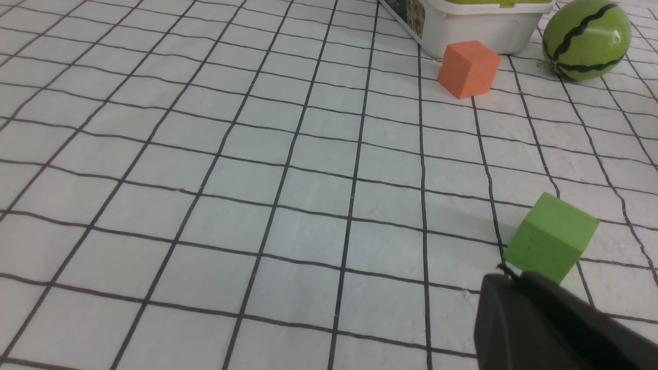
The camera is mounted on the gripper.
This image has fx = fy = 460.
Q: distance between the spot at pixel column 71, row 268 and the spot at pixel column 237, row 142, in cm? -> 13.9
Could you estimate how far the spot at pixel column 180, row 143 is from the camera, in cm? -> 32.9
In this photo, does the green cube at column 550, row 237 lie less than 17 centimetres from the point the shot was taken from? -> No
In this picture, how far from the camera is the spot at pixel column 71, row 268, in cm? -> 24.3
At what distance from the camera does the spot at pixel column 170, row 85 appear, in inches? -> 15.0
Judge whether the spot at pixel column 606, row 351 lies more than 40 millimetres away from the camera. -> Yes
